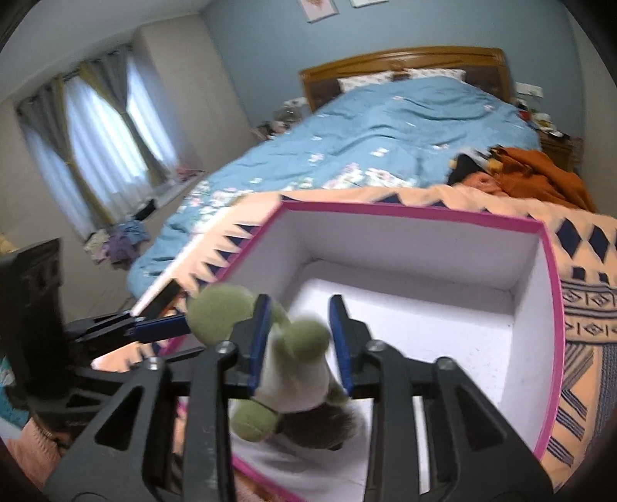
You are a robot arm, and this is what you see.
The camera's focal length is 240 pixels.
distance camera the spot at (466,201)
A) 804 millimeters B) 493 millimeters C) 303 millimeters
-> C
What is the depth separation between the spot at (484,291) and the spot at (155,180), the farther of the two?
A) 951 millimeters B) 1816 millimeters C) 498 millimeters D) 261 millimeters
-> B
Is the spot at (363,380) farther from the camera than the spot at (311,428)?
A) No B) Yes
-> A
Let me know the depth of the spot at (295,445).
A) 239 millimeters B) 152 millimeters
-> B
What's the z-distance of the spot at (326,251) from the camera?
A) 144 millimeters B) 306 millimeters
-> B
